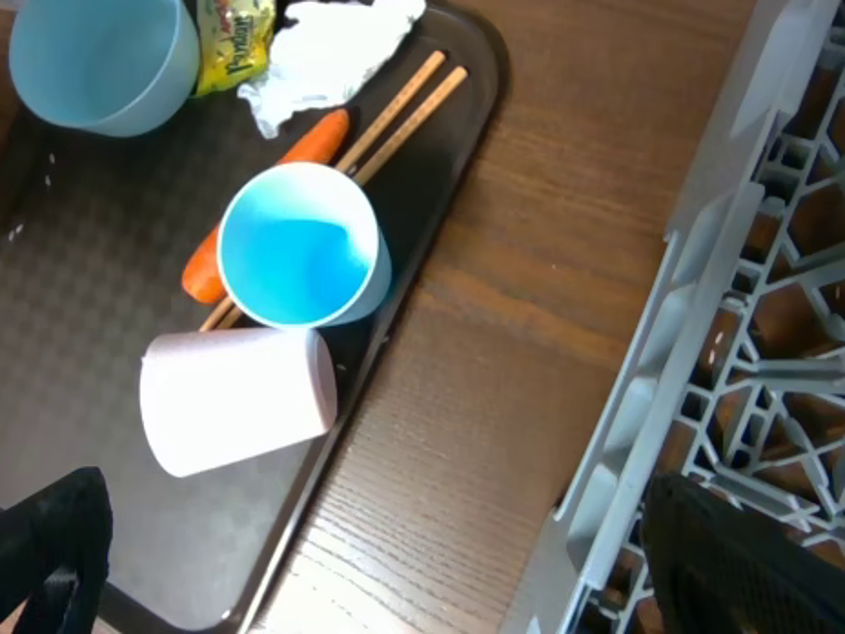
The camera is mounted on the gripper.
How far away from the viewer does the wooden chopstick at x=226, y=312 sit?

0.356 metres.

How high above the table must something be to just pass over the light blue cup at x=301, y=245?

0.080 metres.

